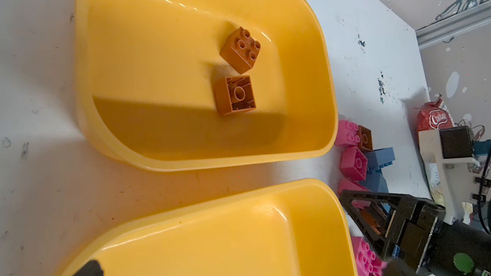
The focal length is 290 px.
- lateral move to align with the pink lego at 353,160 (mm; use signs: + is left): -151
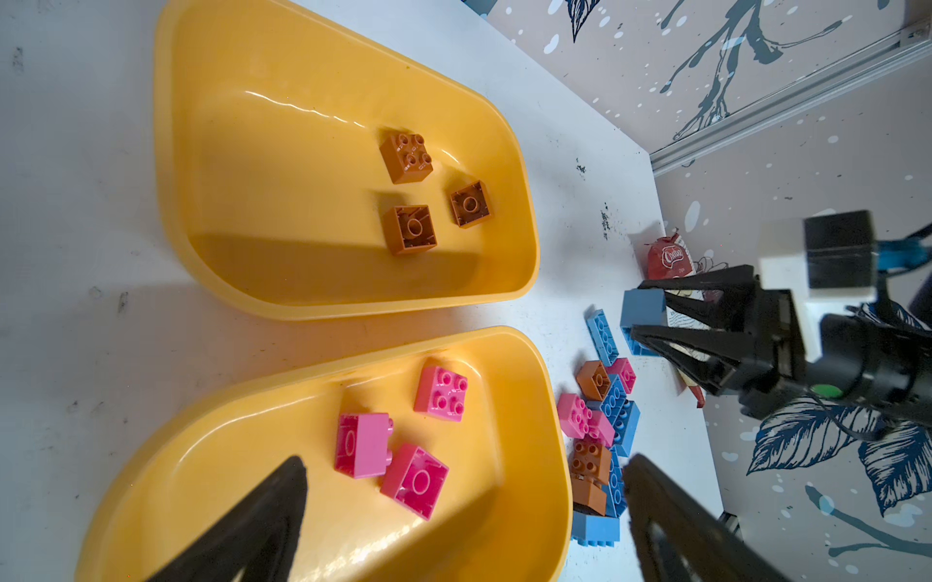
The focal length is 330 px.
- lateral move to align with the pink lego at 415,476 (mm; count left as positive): 31
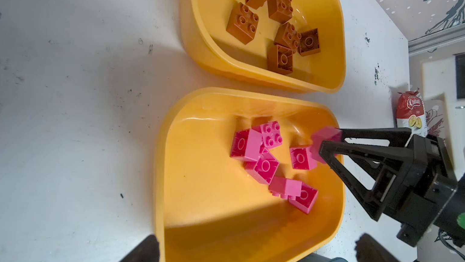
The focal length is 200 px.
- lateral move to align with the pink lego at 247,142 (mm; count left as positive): 11
